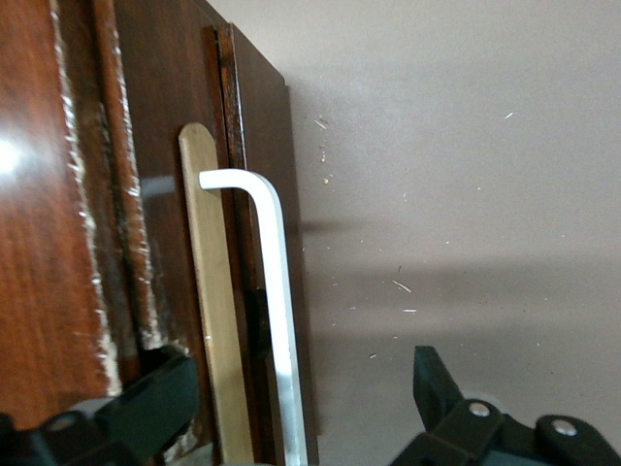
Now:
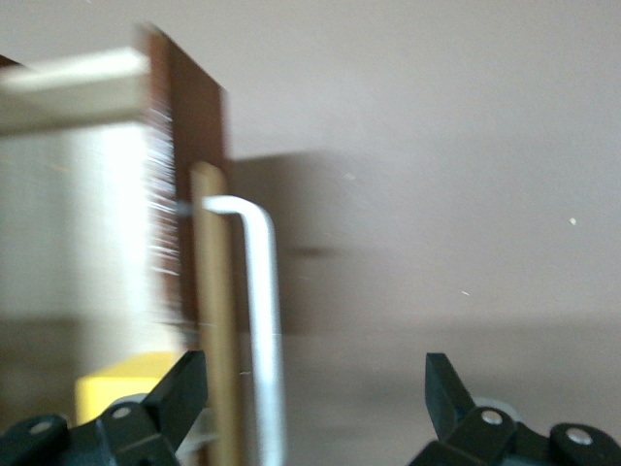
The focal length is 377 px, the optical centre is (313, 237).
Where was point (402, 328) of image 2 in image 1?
[576, 297]
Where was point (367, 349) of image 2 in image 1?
[530, 323]
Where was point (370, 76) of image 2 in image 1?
out of view
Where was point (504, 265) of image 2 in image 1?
out of view
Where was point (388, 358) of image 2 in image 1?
[557, 332]
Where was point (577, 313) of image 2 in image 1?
out of view
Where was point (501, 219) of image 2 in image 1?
out of view
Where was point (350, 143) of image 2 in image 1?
[515, 70]
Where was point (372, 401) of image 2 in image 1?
[534, 380]
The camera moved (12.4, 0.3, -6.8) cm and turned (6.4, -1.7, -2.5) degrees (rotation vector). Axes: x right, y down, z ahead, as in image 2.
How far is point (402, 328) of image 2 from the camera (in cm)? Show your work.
In image 1: (576, 297)
Lens distortion: small
With the camera's turn undone = (576, 297) rotated by (-6.4, 1.7, 2.5) degrees = (596, 355)
Disparity in x = 596 − 402 = 194 px
Pixels from centre = 596 − 313 = 283 px
Depth = (focal length × move right − pixels from centre × move ahead) / disparity = (377 × 12.4 − 283 × (-6.8)) / 194 = (4674.8 − (-1924.4)) / 194 = 6599.2 / 194 = 34.0 cm
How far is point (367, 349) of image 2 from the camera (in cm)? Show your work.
In image 1: (530, 323)
Lens distortion: small
With the camera's turn undone = (530, 323) rotated by (-6.4, 1.7, 2.5) degrees = (548, 381)
Disparity in x = 548 − 367 = 181 px
Pixels from centre = 548 − 313 = 235 px
Depth = (focal length × move right − pixels from centre × move ahead) / disparity = (377 × 12.4 − 235 × (-6.8)) / 181 = (4674.8 − (-1598)) / 181 = 6272.8 / 181 = 34.7 cm
